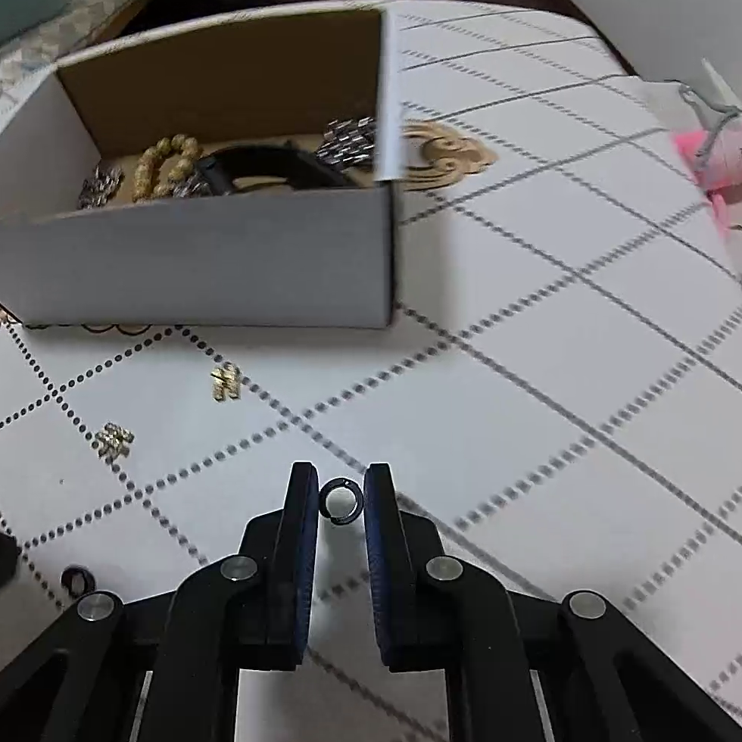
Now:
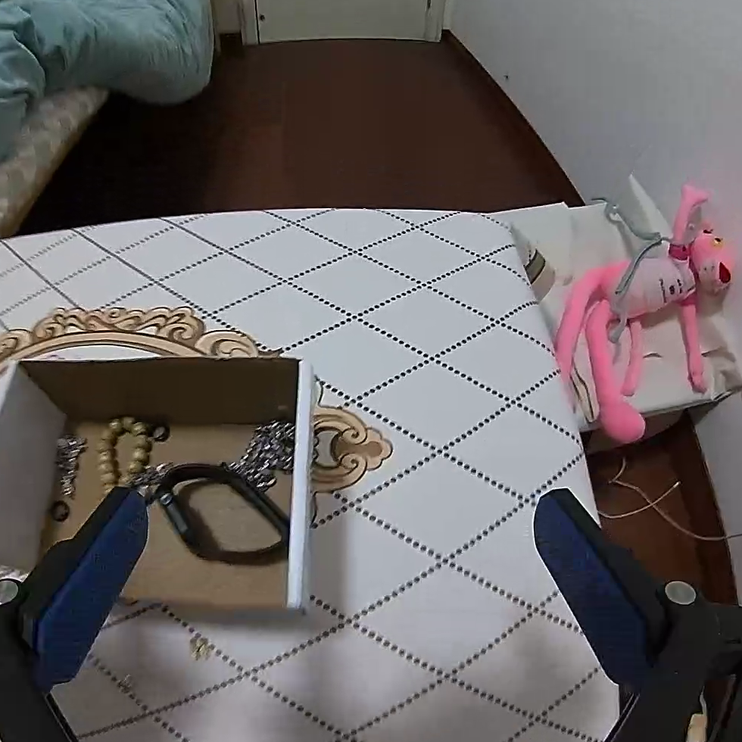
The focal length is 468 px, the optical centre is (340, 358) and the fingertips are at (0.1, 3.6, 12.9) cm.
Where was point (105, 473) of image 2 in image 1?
[140, 186]
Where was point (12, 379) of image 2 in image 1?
[39, 86]
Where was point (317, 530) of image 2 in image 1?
[407, 227]
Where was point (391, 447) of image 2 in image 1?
[493, 155]
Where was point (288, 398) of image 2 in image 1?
[368, 83]
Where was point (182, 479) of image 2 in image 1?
[235, 173]
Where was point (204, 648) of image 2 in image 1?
[234, 381]
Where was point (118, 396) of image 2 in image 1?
[162, 112]
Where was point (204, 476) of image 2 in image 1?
[262, 169]
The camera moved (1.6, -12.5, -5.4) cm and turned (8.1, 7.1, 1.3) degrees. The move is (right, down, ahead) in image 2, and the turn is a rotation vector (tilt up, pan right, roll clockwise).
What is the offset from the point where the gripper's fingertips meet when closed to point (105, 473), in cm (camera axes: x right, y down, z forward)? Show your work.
Match in image 1: (140, 186)
Lens distortion: too large to triangulate
Depth: about 25.5 cm
Right of the camera: about -14.4 cm
Down from the camera: about 7.0 cm
Offset = (right, down, depth) - fingertips = (-14.4, 7.0, 25.5) - (0.1, 3.6, 12.9) = (-14.5, 3.4, 12.6) cm
Between the fingers? no
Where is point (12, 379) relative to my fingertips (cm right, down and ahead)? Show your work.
Match in image 1: (39, 86)
Lens distortion: too large to triangulate
Depth: about 22.4 cm
Right of the camera: about -19.1 cm
Down from the camera: about 1.2 cm
Offset = (right, down, depth) - fingertips = (-19.1, 1.2, 22.4) - (0.1, 3.6, 12.9) = (-19.2, -2.4, 9.5) cm
Between the fingers? no
